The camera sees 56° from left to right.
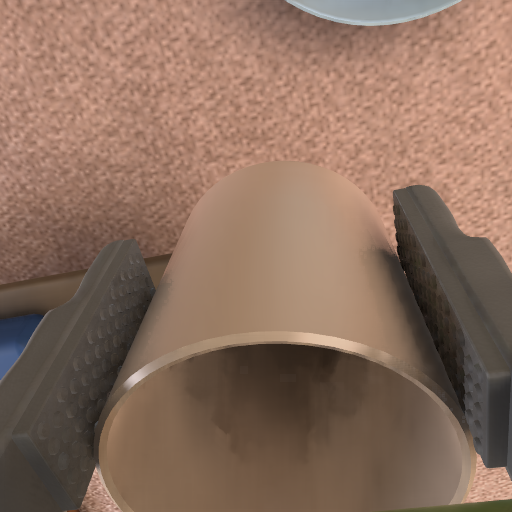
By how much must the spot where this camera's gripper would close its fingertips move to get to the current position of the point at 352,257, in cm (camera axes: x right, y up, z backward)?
(1.8, -0.6, 4.0)

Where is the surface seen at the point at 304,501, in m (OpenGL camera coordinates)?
(0.013, -0.066, -0.130)

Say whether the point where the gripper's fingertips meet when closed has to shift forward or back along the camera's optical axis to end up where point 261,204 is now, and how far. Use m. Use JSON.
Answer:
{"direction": "back", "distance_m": 0.021}

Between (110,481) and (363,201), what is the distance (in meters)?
0.100

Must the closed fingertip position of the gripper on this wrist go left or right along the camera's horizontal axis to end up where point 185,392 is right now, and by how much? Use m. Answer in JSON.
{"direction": "left", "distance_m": 0.024}

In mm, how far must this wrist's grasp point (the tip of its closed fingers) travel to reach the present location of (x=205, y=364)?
47

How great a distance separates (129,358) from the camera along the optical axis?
0.096m

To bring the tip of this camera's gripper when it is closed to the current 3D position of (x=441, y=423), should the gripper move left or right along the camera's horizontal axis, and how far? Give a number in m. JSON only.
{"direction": "right", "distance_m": 0.037}

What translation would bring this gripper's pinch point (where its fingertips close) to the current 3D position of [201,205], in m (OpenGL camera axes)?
(-0.020, 0.010, -0.003)

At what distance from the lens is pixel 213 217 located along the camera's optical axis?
5.10 inches

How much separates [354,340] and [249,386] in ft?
0.298

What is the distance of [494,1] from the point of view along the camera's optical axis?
0.274m

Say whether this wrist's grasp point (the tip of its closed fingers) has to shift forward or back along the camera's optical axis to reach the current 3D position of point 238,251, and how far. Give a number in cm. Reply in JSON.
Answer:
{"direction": "back", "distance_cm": 4.1}

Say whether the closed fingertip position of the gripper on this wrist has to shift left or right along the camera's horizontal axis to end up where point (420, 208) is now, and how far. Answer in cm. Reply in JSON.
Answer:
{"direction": "right", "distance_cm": 3.6}

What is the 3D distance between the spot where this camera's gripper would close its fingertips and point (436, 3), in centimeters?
16.8

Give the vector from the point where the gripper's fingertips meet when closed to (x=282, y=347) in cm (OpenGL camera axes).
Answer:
(0.7, -3.9, -3.5)

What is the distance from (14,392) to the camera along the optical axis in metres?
0.090

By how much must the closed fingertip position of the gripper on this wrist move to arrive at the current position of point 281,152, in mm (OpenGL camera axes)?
(14, 64, -177)

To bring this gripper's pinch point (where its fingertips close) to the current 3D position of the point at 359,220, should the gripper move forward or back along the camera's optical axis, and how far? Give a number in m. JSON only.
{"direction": "back", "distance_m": 0.018}

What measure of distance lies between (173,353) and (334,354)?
0.099 meters
